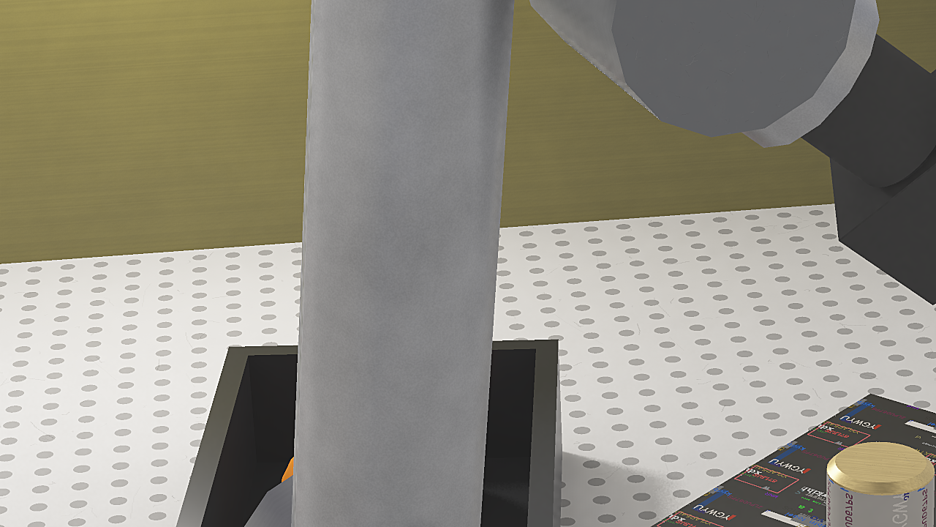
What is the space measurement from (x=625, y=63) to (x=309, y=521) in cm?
22.3

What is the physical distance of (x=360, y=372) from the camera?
1075 millimetres

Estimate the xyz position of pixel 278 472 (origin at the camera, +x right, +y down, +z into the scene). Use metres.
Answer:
(-0.115, 0.127, 1.714)

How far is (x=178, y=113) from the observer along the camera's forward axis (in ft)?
6.637

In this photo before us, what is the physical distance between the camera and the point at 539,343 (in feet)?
5.570

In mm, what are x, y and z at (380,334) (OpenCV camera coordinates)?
(-33, 27, 1069)

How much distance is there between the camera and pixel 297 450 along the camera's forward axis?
3.651 ft

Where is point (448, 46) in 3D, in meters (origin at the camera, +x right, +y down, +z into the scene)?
(-0.007, -0.079, 1.032)

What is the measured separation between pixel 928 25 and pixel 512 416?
1.730 feet

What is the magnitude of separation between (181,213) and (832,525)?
2.536ft

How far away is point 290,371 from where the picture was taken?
5.589ft

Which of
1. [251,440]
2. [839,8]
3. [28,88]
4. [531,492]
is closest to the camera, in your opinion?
[839,8]

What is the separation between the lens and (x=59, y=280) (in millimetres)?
2020

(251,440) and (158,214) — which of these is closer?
(251,440)

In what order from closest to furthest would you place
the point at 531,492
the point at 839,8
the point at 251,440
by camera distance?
the point at 839,8
the point at 531,492
the point at 251,440

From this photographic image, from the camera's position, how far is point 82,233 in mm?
2051

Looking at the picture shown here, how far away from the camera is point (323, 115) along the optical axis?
1.055 metres

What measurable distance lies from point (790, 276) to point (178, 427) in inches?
17.98

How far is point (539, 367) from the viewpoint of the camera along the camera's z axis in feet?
5.467

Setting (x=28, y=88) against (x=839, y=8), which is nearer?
(x=839, y=8)

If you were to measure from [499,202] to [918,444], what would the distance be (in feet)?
2.124

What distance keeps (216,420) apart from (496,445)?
0.624ft
